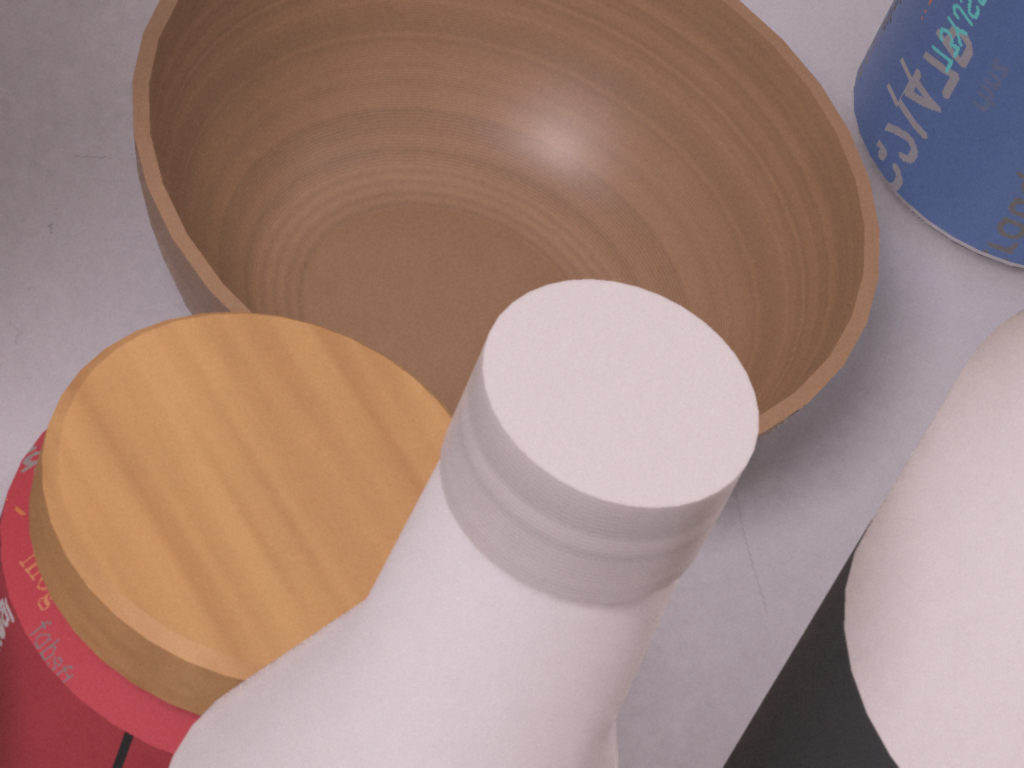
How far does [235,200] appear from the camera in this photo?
2.174 ft

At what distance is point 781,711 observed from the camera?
476 millimetres

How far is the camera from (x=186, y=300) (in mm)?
614

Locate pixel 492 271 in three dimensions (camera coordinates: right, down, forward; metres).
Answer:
(-0.004, -0.022, 0.681)

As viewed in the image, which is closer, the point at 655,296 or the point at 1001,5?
the point at 655,296

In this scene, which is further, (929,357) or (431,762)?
(929,357)

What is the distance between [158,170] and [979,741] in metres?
0.230

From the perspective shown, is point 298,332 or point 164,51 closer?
point 298,332

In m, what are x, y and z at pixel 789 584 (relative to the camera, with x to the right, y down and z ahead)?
(0.053, 0.038, 0.657)

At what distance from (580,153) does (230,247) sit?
79mm

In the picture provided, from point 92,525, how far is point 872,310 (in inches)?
10.06

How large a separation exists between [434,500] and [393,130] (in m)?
0.324

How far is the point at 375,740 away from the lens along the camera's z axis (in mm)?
390

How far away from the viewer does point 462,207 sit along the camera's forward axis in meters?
0.689

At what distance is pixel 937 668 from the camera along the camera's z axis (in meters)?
0.432

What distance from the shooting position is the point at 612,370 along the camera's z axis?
36.1cm

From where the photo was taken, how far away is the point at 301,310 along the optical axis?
26.00 inches
